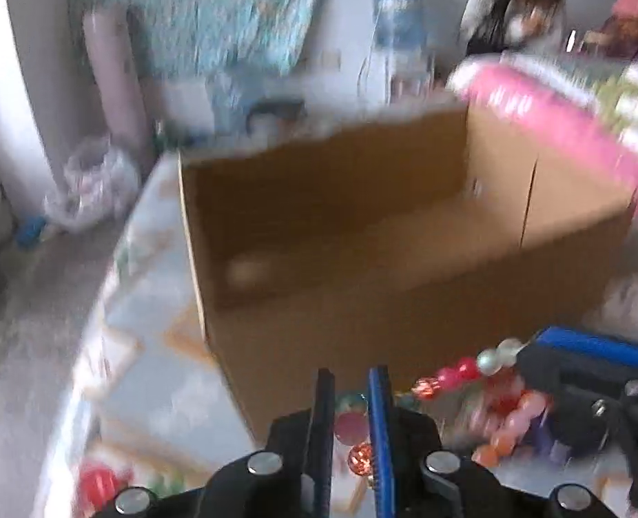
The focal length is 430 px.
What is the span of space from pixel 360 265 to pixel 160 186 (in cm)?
33.8

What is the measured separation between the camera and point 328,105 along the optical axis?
2031mm

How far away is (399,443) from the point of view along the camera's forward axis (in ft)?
0.278

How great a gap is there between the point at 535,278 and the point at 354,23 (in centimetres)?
192.9

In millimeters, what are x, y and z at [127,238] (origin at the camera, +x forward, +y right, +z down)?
(455, -222, -25)

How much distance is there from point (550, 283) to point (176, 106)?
6.579 ft

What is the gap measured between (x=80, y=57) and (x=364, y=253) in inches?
75.05

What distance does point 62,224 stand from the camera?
138.8 cm

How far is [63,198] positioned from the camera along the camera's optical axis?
1.400 metres

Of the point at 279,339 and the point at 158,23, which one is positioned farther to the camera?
the point at 158,23

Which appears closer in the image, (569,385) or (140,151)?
(569,385)

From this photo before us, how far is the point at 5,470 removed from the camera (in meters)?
0.683

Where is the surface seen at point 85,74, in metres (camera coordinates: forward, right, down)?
(1.618, -1.093, -0.864)

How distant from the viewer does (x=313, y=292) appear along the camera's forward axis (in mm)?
348

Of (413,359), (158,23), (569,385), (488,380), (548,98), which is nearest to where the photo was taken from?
(569,385)

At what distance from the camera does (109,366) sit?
0.990 feet

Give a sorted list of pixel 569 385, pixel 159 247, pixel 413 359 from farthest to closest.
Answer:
pixel 159 247
pixel 413 359
pixel 569 385

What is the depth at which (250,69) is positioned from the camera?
5.875 ft

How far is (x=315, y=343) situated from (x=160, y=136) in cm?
190.3

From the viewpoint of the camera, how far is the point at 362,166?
393 mm

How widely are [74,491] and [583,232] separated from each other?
36.3 cm

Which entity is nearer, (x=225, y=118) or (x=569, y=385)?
(x=569, y=385)

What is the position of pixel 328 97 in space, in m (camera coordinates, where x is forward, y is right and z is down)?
(2.009, 0.043, -0.809)
